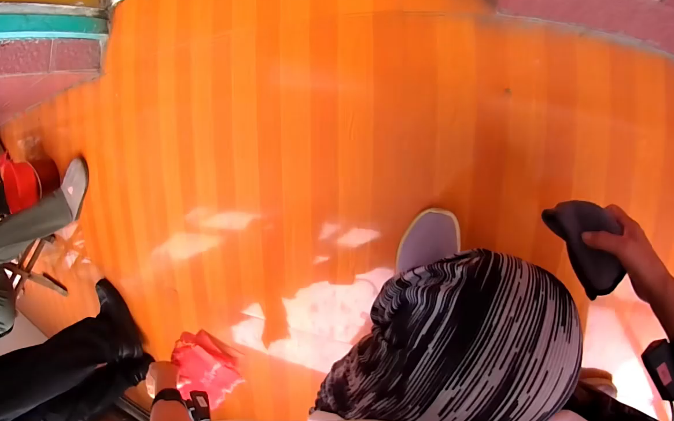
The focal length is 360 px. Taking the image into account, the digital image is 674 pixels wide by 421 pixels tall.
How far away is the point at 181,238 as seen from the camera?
78.2cm

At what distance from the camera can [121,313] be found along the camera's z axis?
93.1 centimetres

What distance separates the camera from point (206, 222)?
739 mm

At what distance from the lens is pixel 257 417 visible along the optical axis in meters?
0.810

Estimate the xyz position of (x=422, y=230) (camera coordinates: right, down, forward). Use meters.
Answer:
(0.128, 0.029, 0.523)

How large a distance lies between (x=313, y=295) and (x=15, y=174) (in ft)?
3.326

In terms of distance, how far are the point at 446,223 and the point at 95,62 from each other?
953 millimetres

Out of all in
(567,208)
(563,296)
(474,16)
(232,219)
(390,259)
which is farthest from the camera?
(232,219)

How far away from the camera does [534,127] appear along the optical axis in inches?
18.01

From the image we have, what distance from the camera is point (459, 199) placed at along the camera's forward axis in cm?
53.0

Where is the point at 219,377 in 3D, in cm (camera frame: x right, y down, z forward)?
(-23.4, 33.6, 63.6)

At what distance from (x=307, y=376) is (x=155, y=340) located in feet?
1.796

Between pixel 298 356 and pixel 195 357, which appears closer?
pixel 195 357

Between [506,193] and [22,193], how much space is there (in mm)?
1294

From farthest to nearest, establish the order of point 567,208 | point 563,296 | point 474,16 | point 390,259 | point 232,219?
point 232,219 → point 390,259 → point 474,16 → point 567,208 → point 563,296

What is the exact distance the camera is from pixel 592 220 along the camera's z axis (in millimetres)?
327

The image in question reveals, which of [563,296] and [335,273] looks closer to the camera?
[563,296]

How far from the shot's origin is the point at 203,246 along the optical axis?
76.1 cm

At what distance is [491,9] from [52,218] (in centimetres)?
120.2

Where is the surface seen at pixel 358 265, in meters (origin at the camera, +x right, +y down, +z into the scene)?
(0.038, 0.095, 0.621)

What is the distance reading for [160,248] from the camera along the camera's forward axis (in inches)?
32.49

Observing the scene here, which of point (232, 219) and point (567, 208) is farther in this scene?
point (232, 219)

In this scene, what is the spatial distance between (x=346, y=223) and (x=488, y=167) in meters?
0.256
